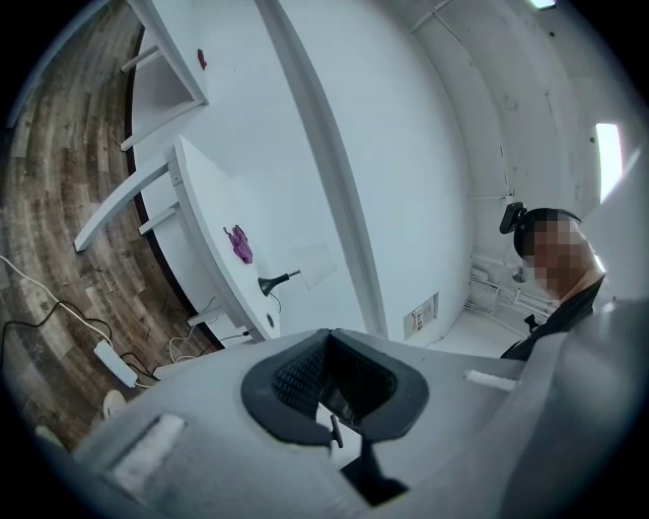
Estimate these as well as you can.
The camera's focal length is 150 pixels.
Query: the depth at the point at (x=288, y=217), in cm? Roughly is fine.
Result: Roughly 97 cm.
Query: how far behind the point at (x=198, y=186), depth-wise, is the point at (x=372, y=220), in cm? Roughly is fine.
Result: 66 cm farther.
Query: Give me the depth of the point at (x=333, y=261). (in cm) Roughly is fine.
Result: The camera is 72 cm from the point at (x=333, y=261).
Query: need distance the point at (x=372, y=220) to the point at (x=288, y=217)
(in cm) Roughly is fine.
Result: Around 56 cm, point to point.
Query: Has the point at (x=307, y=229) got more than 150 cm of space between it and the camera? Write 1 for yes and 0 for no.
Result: 0
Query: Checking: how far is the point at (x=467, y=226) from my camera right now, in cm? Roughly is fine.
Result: 146 cm.
